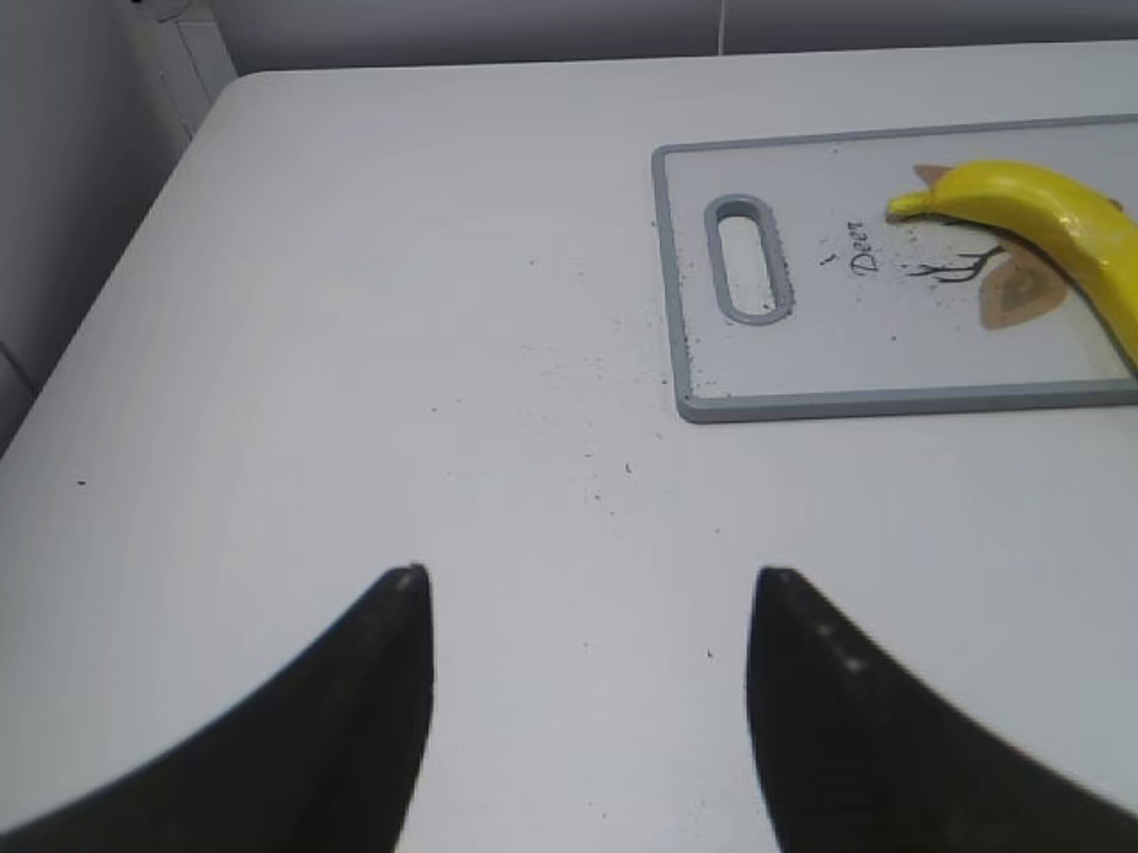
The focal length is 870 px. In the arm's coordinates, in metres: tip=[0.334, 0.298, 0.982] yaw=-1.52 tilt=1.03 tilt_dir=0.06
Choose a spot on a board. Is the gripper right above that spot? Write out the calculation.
Board: at (834, 406)
Going straight down, the gripper lands: below the image
Error right in the image ≈ 0.119 m
Error up in the image ≈ 0.213 m
Image right, in the arm's axes = (cos(yaw), sin(yaw)) = (cos(-1.52), sin(-1.52)) = (0.051, -0.999)
Image up, in the arm's axes = (-sin(yaw), cos(yaw)) = (0.999, 0.051)
Move = error right × image right + error up × image up = 0.119 × (0.051, -0.999) + 0.213 × (0.999, 0.051) = (0.219, -0.108) m
Goal = tip + move = (0.334, 0.298) + (0.219, -0.108) = (0.553, 0.190) m
Length of the move = √(0.219² + (-0.108)²) = 0.244 m
Lined up (within 0.02 m)? 0.244 ≥ 0.02, so no
